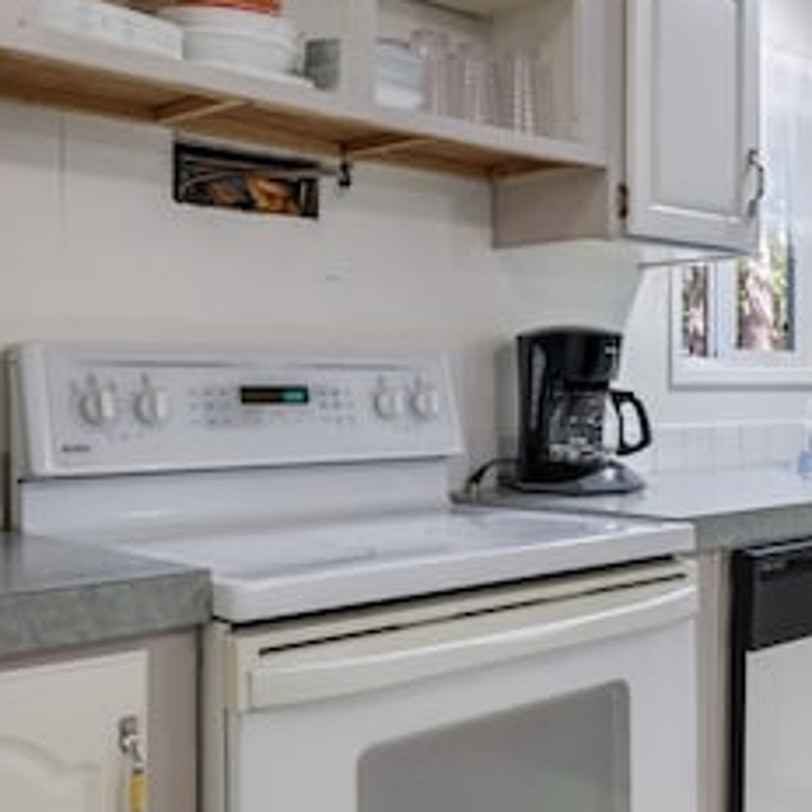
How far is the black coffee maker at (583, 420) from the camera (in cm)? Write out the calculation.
Endpoints: (582, 325), (582, 494)
Real span ~ 32.3 cm
Apparent span = 494 - 325 = 169 px
Focal length ~ 1190 px
Depth = focal length * real span / apparent span = 1190 * 32.3 / 169 = 227.4 cm
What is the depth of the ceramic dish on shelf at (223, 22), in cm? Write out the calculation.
Endpoints: (165, 16), (295, 25)
Real span ~ 18.7 cm
Apparent span = sqrt((295 - 165)**2 + (25 - 16)**2) = 130 px
Depth = focal length * real span / apparent span = 1190 * 18.7 / 130 = 171.2 cm
